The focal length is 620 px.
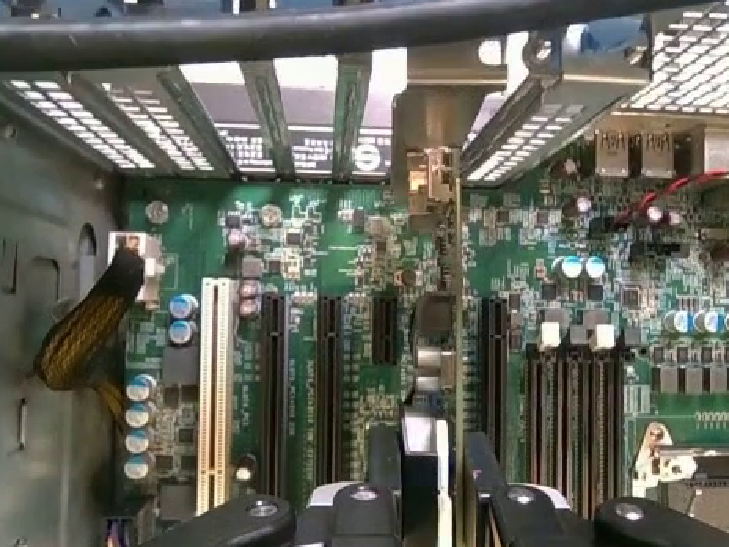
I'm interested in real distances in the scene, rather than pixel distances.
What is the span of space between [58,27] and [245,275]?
14.7 centimetres

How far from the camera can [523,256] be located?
23.9 cm

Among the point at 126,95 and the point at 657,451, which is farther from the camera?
the point at 657,451

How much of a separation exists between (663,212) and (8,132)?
0.720ft

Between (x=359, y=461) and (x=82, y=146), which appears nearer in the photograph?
(x=82, y=146)

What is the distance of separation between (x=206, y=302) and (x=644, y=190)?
0.571ft

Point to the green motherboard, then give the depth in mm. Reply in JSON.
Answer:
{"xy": [663, 285], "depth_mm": 242}

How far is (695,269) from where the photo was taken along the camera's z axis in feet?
0.798

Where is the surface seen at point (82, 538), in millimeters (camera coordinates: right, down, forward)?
(-96, 90, 208)

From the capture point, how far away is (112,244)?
0.684ft

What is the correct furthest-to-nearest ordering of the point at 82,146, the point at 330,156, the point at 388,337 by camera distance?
the point at 388,337 > the point at 330,156 > the point at 82,146

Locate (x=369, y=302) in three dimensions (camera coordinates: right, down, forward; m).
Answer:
(0.002, 0.011, 0.234)

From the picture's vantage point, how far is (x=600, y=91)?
0.138 m

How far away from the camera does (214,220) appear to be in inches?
9.19

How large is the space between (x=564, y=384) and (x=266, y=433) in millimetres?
114

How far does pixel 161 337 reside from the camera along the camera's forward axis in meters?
0.228

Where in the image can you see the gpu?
(432, 354)

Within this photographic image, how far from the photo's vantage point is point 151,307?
0.228 meters

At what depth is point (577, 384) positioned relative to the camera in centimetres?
23.3
